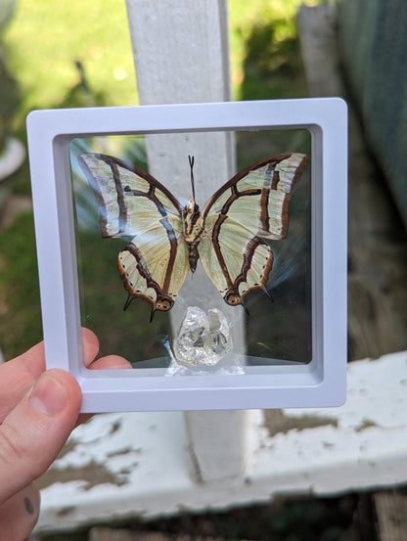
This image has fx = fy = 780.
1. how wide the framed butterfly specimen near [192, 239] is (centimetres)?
Around 11.2 cm
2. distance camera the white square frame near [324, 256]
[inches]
Around 10.4 in
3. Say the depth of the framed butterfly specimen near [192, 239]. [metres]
Around 0.268 m
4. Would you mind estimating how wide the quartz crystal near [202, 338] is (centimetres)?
Around 1.9 cm
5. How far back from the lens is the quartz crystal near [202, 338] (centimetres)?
Around 28.5 cm
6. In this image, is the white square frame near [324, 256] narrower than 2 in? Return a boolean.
False
